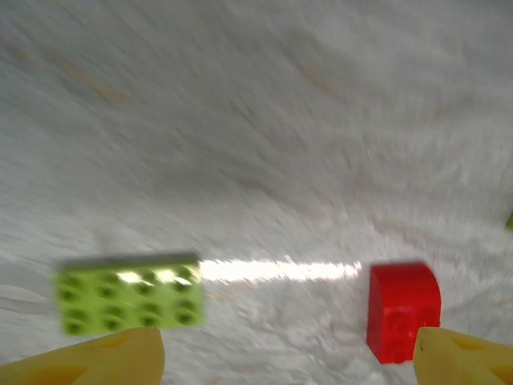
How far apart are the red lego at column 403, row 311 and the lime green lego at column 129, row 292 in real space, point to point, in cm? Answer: 13.2
